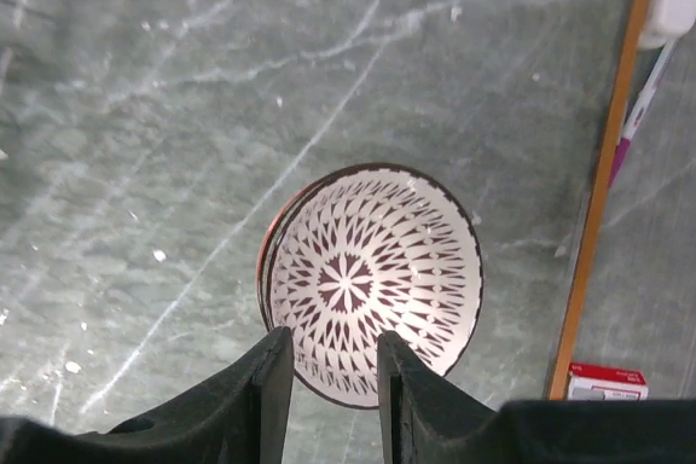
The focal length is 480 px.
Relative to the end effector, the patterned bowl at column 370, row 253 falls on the right.
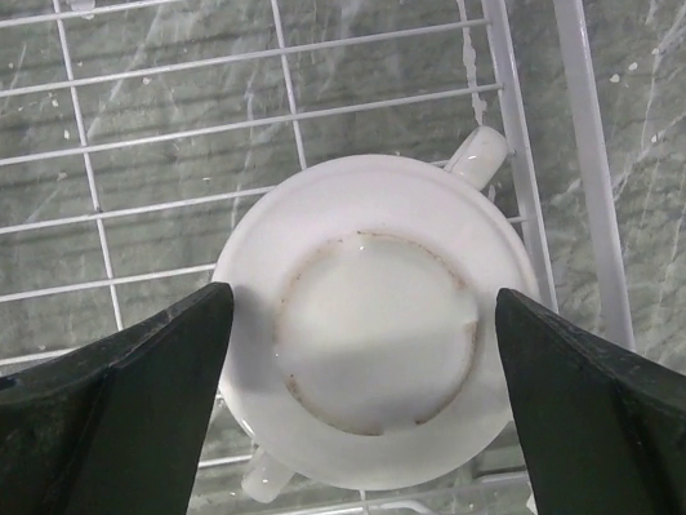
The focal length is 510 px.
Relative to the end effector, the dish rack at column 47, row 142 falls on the left.
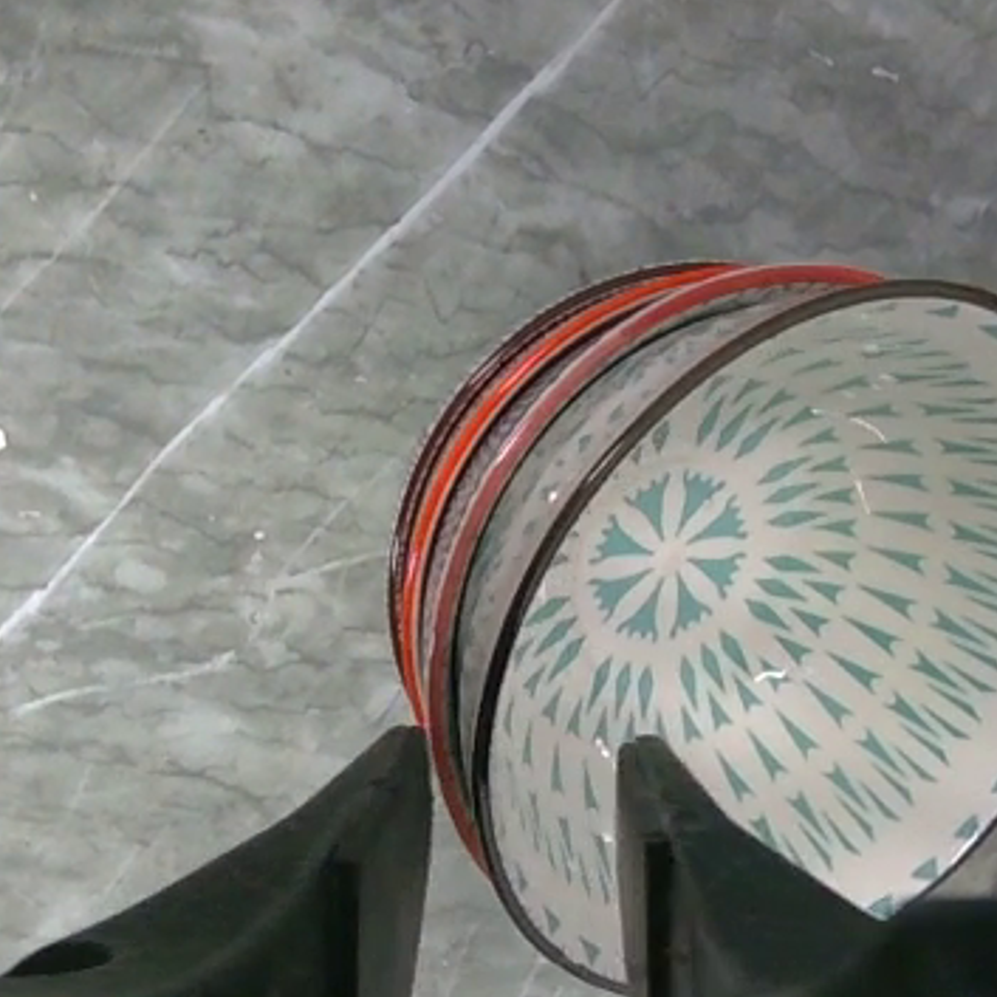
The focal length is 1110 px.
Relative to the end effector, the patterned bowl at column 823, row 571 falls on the right.
